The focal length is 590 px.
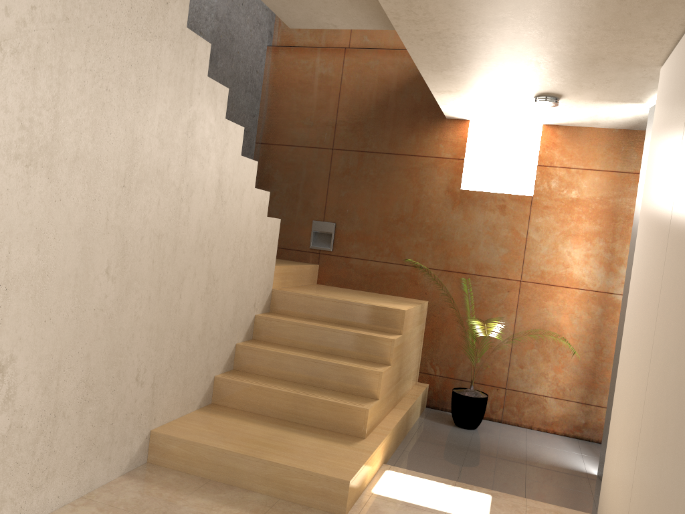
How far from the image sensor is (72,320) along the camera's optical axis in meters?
2.57

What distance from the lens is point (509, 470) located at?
154 inches

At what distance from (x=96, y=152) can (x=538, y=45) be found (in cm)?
228

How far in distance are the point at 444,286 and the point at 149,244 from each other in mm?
2858

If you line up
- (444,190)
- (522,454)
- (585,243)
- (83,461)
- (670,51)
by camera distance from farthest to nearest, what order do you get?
1. (444,190)
2. (585,243)
3. (522,454)
4. (670,51)
5. (83,461)

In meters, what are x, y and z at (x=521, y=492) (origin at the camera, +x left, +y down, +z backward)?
(-1.08, 1.42, -3.56)

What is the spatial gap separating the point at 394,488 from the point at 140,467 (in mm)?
1388

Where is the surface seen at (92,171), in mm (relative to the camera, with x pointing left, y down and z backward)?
(1084, -370, -2573)

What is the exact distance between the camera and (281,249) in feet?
18.4

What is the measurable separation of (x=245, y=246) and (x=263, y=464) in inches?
60.6

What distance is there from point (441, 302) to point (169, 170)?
2849mm

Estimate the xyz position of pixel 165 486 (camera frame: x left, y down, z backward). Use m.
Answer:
(0.89, 1.16, -2.99)

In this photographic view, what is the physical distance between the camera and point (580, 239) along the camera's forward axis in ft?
15.9

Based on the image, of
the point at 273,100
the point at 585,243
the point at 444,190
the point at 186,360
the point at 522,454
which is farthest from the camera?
the point at 273,100

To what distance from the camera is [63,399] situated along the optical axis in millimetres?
2583

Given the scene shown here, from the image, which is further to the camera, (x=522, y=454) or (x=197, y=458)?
(x=522, y=454)

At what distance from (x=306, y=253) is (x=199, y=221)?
2170 mm

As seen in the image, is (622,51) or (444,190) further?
(444,190)

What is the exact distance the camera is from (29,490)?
247cm

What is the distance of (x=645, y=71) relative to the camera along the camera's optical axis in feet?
11.0

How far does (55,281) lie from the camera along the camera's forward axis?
2.45 metres

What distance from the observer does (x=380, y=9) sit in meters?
3.71

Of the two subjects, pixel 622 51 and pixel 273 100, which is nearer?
pixel 622 51
